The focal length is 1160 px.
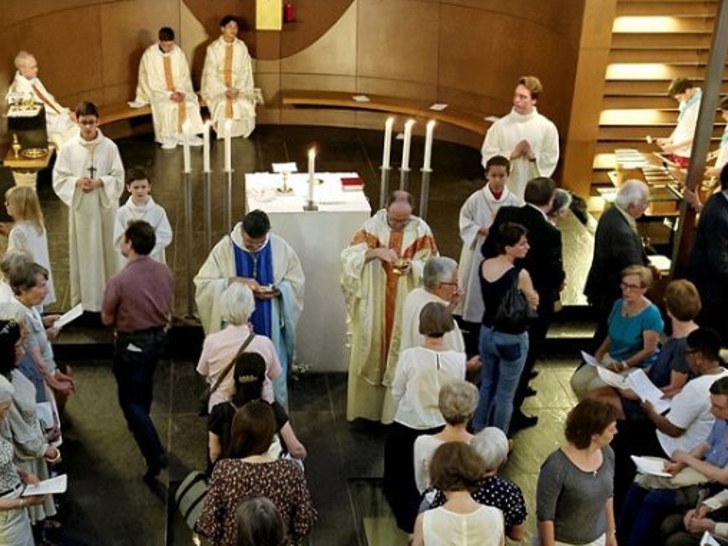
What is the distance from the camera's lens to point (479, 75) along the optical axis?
1290 cm

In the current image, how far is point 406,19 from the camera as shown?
1330 cm

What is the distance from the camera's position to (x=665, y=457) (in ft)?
19.2

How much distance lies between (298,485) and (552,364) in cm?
402

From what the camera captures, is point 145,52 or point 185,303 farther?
point 145,52

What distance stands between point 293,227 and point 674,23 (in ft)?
17.5

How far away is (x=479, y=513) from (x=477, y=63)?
924cm

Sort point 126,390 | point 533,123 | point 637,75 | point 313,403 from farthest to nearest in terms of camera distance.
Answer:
point 637,75 → point 533,123 → point 313,403 → point 126,390

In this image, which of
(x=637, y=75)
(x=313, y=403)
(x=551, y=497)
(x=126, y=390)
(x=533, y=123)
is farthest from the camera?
(x=637, y=75)

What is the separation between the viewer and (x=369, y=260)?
6.92m

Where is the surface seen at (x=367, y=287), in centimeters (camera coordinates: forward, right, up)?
(695, 1, -9)

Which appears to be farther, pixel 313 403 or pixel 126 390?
pixel 313 403

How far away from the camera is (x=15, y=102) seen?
10907 mm

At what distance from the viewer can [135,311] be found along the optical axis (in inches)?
240

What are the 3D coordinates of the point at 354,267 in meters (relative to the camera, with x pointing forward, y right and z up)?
(6.92, -0.06, 0.03)

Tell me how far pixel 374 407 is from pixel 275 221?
140 cm

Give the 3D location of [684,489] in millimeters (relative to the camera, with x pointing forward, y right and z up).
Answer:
(5495, 1477, -1010)

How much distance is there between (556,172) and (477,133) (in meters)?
1.10

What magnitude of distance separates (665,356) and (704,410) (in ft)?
1.83

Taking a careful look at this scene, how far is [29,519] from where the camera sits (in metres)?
5.16

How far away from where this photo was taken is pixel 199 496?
4.80 m

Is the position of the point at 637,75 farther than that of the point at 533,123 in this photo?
Yes

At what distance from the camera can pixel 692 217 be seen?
771 cm
